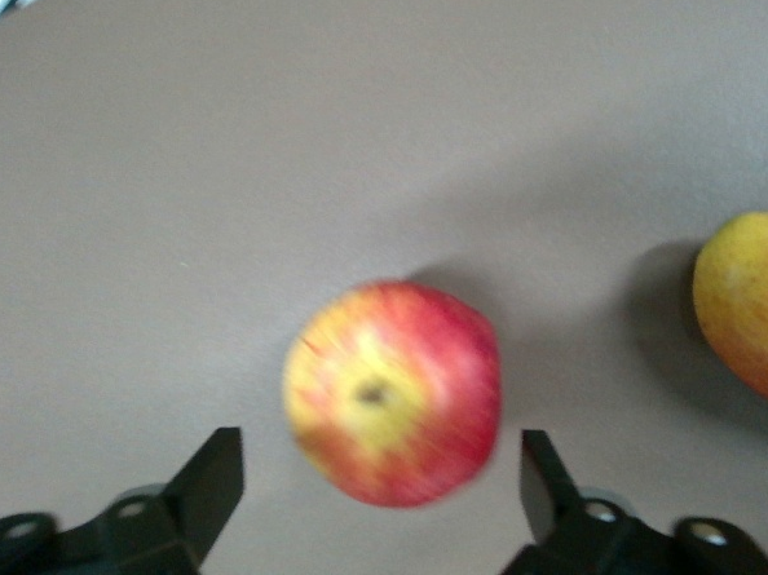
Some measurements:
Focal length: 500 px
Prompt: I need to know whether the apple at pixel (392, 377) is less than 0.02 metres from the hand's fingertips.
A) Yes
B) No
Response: B

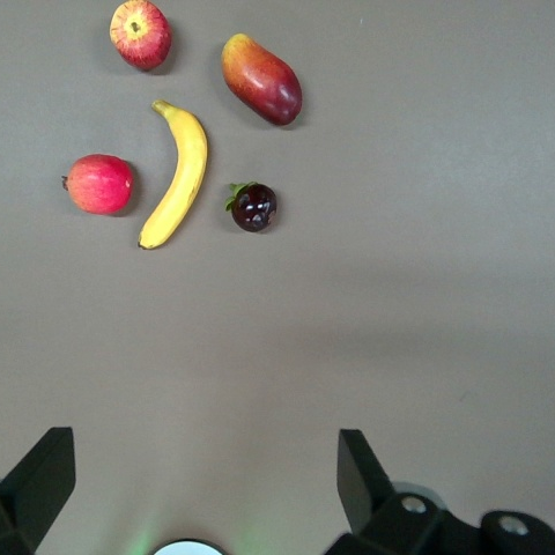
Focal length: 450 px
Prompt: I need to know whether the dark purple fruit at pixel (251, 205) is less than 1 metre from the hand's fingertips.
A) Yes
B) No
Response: A

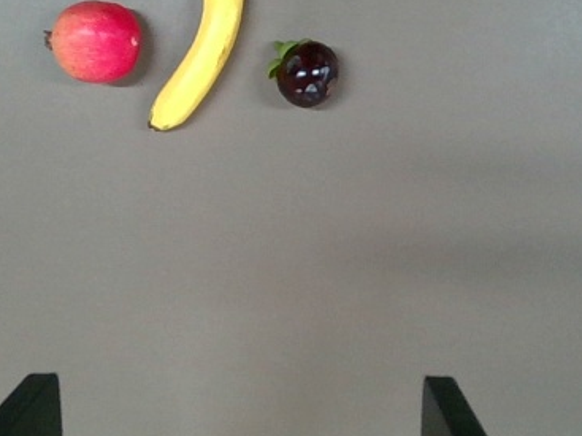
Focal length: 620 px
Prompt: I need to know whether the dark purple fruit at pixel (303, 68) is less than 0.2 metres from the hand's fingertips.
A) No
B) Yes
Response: A

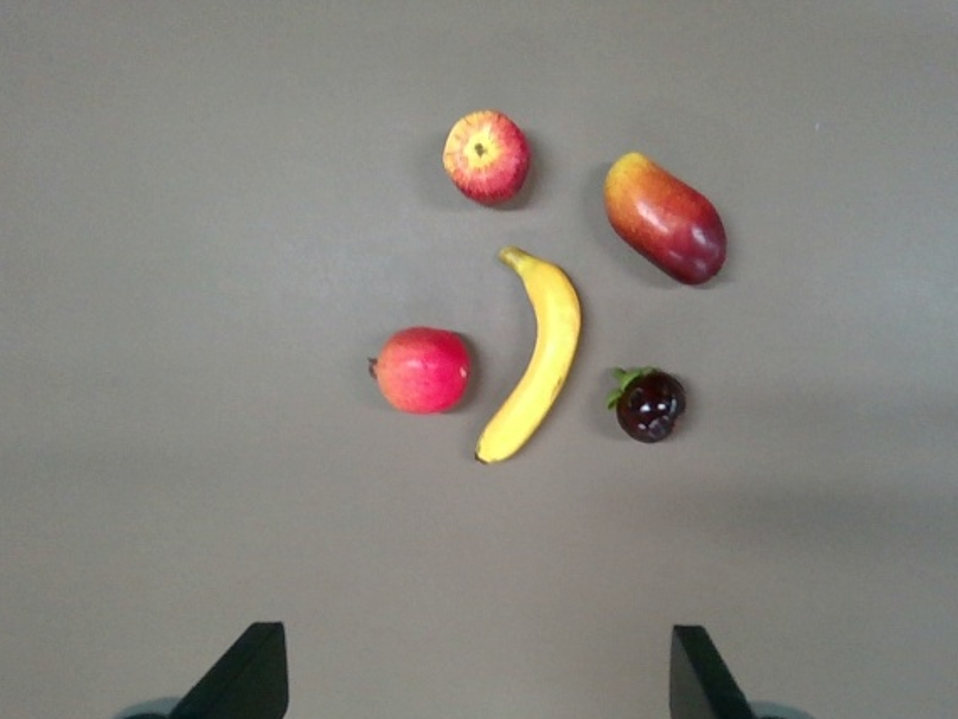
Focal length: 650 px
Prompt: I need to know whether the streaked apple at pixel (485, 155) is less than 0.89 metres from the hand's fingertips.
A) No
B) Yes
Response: B

